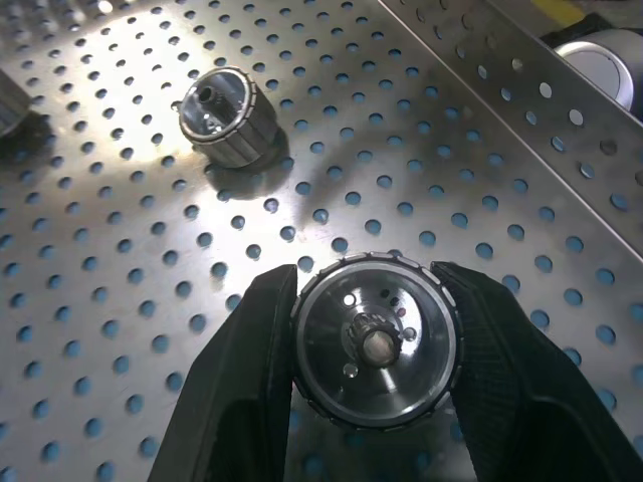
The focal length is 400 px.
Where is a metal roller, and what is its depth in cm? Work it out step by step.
Pixel: (342, 331)
Edges: (373, 254), (379, 429)
Size in the image = sqrt((379 - 373)**2 + (429 - 254)**2) = 175 px
Real size ~ 3.8 cm
Distance = focal length * real size / size in the image = 400 * 3.8 / 175 = 8.7 cm
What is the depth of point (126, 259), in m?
0.152
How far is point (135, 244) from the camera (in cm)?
15.4
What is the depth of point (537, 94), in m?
0.148
